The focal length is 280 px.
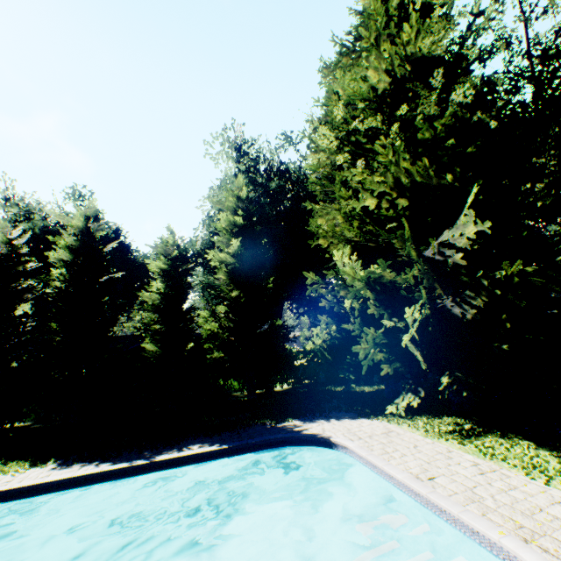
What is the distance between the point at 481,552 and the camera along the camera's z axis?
17.5 feet

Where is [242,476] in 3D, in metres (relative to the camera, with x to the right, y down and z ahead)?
(-1.44, 7.42, 10.62)

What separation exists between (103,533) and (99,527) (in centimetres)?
25

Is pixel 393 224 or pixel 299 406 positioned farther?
pixel 299 406

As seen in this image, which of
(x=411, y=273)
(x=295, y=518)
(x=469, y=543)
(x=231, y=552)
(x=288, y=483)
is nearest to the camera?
(x=469, y=543)

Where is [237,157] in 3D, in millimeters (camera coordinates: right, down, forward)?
(-4407, -12767, 29078)

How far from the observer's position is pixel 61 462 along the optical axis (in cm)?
1060

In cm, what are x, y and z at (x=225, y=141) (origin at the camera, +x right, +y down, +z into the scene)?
(-561, -1422, 2870)

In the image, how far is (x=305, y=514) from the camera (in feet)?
31.0

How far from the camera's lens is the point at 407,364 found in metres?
12.1

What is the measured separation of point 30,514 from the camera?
8.73 metres

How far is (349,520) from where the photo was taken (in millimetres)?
8898

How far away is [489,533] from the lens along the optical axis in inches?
201

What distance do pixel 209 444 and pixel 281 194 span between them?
28.5m

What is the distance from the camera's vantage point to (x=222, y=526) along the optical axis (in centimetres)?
948

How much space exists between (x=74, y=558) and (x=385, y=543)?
31.2ft

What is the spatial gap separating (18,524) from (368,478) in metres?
10.9

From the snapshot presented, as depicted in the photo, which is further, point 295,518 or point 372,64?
point 372,64

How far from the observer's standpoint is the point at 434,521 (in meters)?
6.38

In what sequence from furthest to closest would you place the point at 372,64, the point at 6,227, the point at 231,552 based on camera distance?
the point at 6,227
the point at 372,64
the point at 231,552

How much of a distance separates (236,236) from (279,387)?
12.6 meters

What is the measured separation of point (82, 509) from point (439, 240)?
1590 centimetres

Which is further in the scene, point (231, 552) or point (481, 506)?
point (231, 552)
